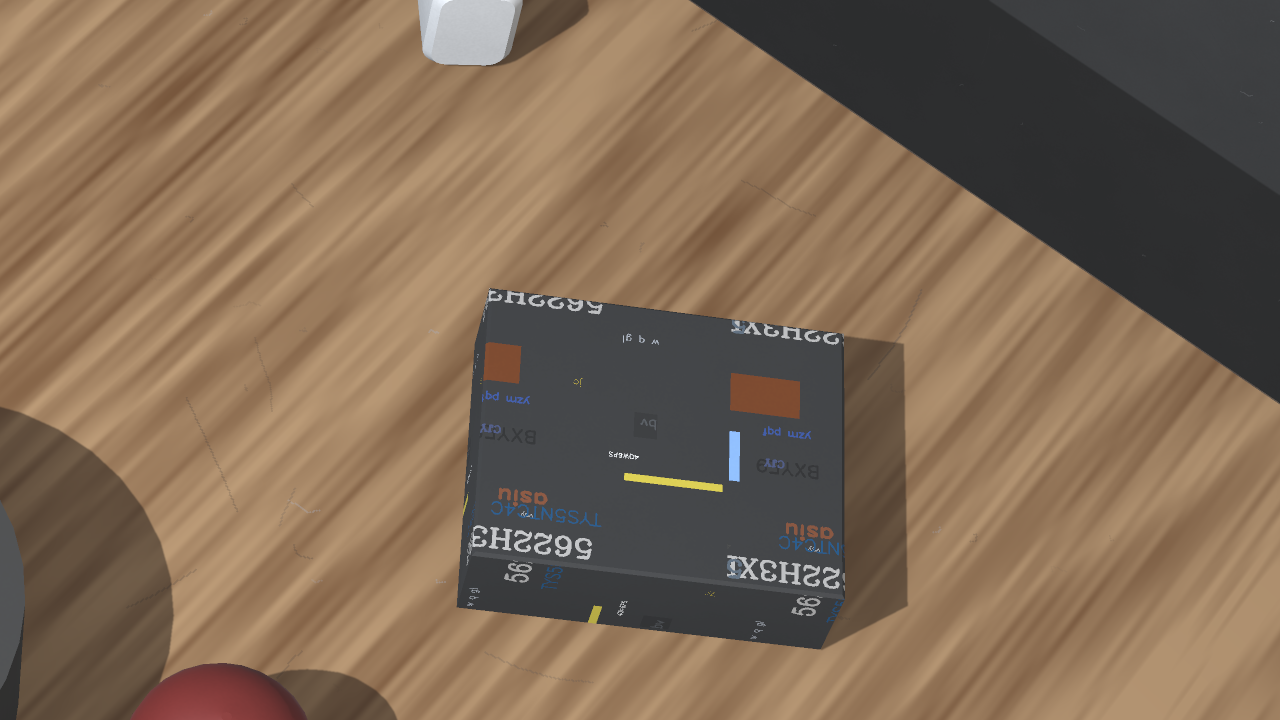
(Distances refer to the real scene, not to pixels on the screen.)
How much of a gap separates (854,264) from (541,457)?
0.401ft

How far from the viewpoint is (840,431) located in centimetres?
81.4

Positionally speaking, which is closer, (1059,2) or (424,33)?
(424,33)

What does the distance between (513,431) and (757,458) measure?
0.193ft

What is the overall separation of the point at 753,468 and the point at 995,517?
2.88 inches

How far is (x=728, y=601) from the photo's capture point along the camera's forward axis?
792 millimetres

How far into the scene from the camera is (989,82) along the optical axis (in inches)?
53.85

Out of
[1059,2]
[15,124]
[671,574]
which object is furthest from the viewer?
[1059,2]

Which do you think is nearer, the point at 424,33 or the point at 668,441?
the point at 668,441

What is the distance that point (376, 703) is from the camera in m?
0.782

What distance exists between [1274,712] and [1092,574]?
0.055 m

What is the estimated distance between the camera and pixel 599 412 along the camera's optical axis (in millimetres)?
804

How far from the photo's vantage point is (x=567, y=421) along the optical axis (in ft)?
2.629

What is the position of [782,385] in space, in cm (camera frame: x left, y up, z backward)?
(-3.4, -0.6, -81.8)

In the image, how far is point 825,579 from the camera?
79.1 centimetres

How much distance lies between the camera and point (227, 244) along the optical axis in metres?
0.843

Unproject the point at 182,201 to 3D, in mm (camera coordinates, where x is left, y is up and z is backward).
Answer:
(115, 40, -847)

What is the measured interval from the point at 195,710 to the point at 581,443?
12.2 cm

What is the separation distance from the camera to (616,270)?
0.860 metres

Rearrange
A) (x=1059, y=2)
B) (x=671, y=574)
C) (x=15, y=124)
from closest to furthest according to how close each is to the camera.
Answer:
(x=671, y=574), (x=15, y=124), (x=1059, y=2)

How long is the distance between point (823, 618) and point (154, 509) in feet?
0.525

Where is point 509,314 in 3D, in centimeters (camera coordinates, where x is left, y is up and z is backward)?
(3.1, 1.1, -81.5)
